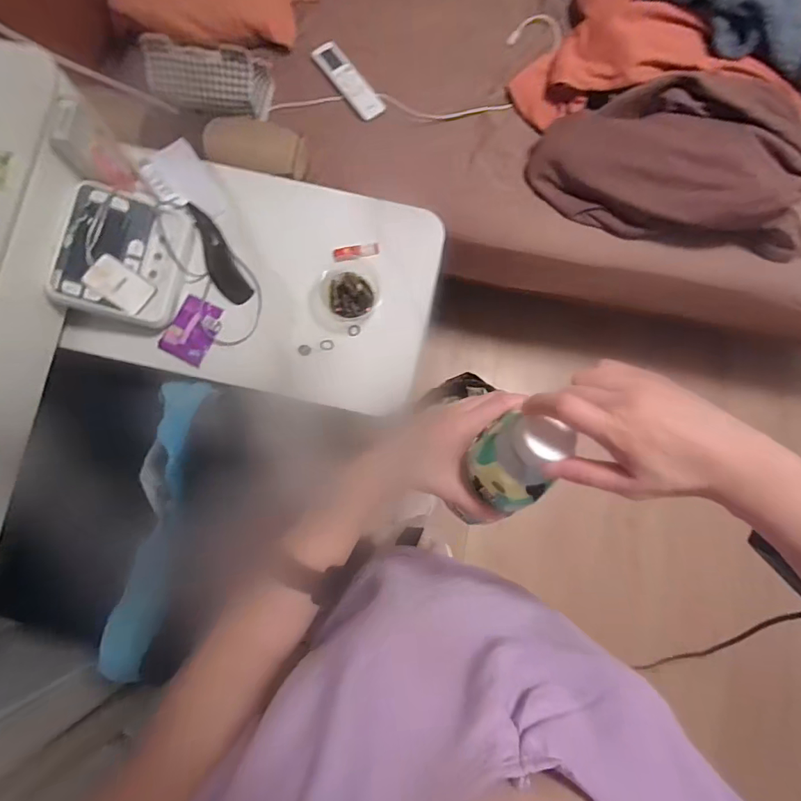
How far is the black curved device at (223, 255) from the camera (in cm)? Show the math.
Edge pixels: (186, 203), (244, 304)
Physical span across the view ≈ 20.7 cm
Span in the image = √((244 - 186)² + (304 - 203)²) = 116 px
Focal length ≈ 460 px
Depth = focal length × physical span / span in the image = 460 × 20.7 / 116 = 82.1 cm
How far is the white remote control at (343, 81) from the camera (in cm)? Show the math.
Edge pixels: (318, 46), (377, 118)
Physical span across the view ≈ 18.7 cm
Span in the image = √((377 - 318)² + (118 - 46)²) = 93 px
Depth = focal length × physical span / span in the image = 460 × 18.7 / 93 = 92.5 cm
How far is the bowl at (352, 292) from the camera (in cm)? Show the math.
Edge pixels: (320, 296), (378, 296)
Physical span across the view ≈ 10.2 cm
Span in the image = 378 - 320 = 58 px
Depth = focal length × physical span / span in the image = 460 × 10.2 / 58 = 80.9 cm
